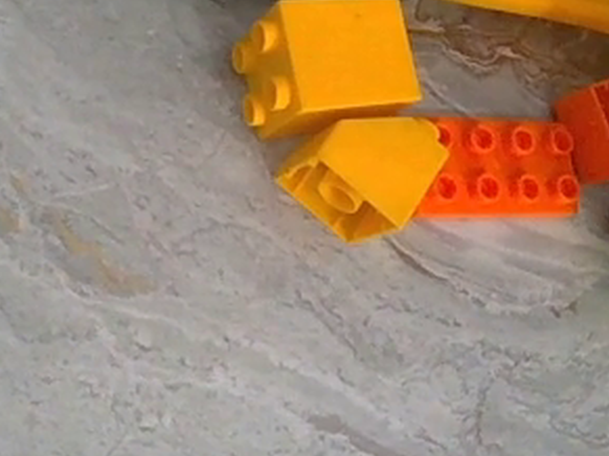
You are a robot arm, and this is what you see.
> Scanning this image left to right, as in English, would you reach the orange lego at pixel (509, 168) after or before the centre?
after
> In pixel coordinates with the origin at the top-left and y increasing downward, which has the smaller y value: the orange lego at pixel (509, 168) or the yellow brick at pixel (319, 59)?
the yellow brick
> Starting your eye at the yellow brick at pixel (319, 59) in the image and moving it to the orange lego at pixel (509, 168), does your gaze move right or left?
right
